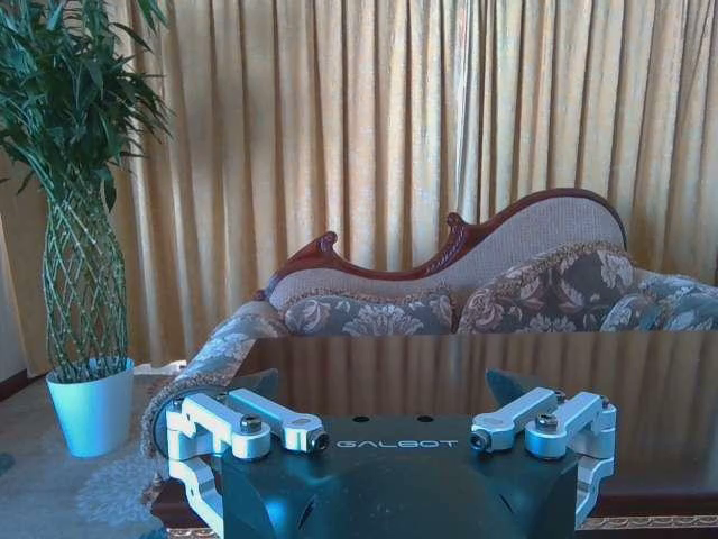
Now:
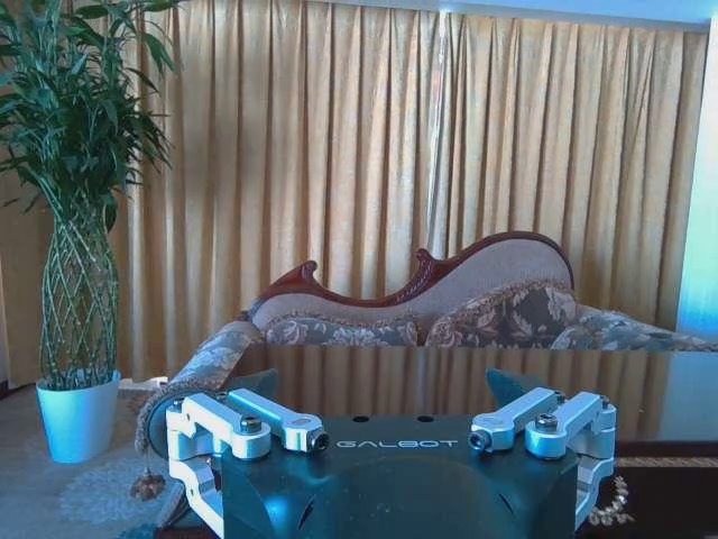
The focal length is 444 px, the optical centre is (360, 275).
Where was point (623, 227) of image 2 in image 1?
[678, 178]
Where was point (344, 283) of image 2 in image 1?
[368, 255]
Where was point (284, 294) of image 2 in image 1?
[302, 270]
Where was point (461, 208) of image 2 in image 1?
[493, 165]
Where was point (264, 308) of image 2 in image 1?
[281, 286]
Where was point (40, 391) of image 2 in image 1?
[51, 384]
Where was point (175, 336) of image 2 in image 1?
[191, 318]
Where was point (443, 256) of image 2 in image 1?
[475, 221]
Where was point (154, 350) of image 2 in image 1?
[171, 333]
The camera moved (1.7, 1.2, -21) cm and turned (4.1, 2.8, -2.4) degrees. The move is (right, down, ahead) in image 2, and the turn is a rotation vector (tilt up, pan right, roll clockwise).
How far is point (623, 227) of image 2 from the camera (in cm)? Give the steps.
Match in image 1: (678, 178)
Lens distortion: small
Without the rotation = (678, 178) rotated by (-4.1, -2.8, 2.4) degrees = (646, 226)
Disparity in x = 646 − 623 = 23 px
Pixels from centre = 646 − 360 = 286 px
Depth = (focal length × move right − pixels from centre × move ahead) ÷ disparity = (444 × 1.7 − 286 × (-21)) ÷ 23 = (754.8 − (-6006)) ÷ 23 = 6760.8 ÷ 23 = 293.9 cm
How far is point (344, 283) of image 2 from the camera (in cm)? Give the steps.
Match in image 1: (368, 255)
Lens distortion: small
Without the rotation = (368, 255) rotated by (-4.1, -2.8, 2.4) degrees = (346, 287)
Disparity in y = 287 − 283 = 4 px, too small to triangulate
Estimated depth ≈ 272.4 cm
